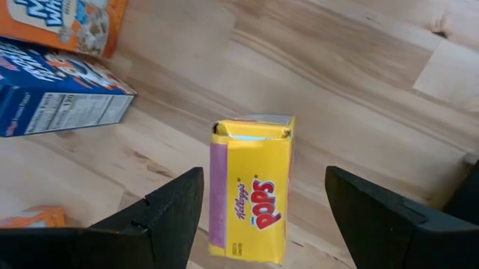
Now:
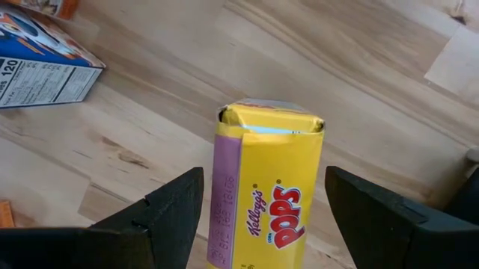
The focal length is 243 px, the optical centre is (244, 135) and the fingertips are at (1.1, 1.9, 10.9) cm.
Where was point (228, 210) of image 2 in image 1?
[221, 199]
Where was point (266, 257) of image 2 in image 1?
[251, 236]
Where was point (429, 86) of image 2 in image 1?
[418, 95]
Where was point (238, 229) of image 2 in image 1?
[228, 214]
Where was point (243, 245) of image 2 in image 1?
[233, 227]
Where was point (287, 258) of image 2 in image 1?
[268, 238]
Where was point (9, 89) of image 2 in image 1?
[67, 115]
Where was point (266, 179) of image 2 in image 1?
[247, 174]
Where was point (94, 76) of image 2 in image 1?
[128, 102]
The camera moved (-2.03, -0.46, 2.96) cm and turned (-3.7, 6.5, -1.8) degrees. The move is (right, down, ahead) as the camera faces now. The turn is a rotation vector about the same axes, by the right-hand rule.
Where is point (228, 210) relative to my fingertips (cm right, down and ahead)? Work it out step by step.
Match in image 1: (221, 199)
Lens distortion: small
Corrected for the turn = (221, 199) rotated by (3.7, -6.5, 1.8) degrees = (192, 182)
Parallax in x = 192 - 228 = -36 px
Pixels from centre = 192 - 244 = -52 px
Depth = (focal length * move right - pixels from centre * move ahead) / parallax = (243 * (-2.03) - (-52) * 2.96) / (-36) = (-493.29 - (-153.92)) / (-36) = -339.37 / (-36) = 9.4 cm
Right of the camera = (x - centre x) * depth / focal length = (228 - 244) * 9.4 / 243 = -0.6 cm
Down from the camera = (y - centre y) * depth / focal length = (210 - 135) * 9.4 / 243 = 2.9 cm
Offset = (right, down, depth) - fingertips = (-0.6, 2.9, 9.4) - (1.1, 1.9, 10.9) = (-1.7, 1.0, -1.5) cm
Would closing now pinch that exact spot? yes
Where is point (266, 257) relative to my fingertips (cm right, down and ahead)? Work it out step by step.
Match in image 1: (251, 236)
Lens distortion: small
Corrected for the turn = (251, 236) rotated by (3.7, -6.5, 1.8) degrees = (221, 218)
Parallax in x = 221 - 266 = -45 px
Pixels from centre = 221 - 244 = -23 px
Depth = (focal length * move right - pixels from centre * move ahead) / parallax = (243 * (-2.03) - (-23) * 2.96) / (-45) = (-493.29 - (-68.08)) / (-45) = -425.21 / (-45) = 9.4 cm
Right of the camera = (x - centre x) * depth / focal length = (266 - 244) * 9.4 / 243 = 0.9 cm
Down from the camera = (y - centre y) * depth / focal length = (257 - 135) * 9.4 / 243 = 4.7 cm
Offset = (right, down, depth) - fingertips = (0.9, 4.7, 9.4) - (1.1, 1.9, 10.9) = (-0.2, 2.8, -1.5) cm
Would closing now pinch that exact spot? no
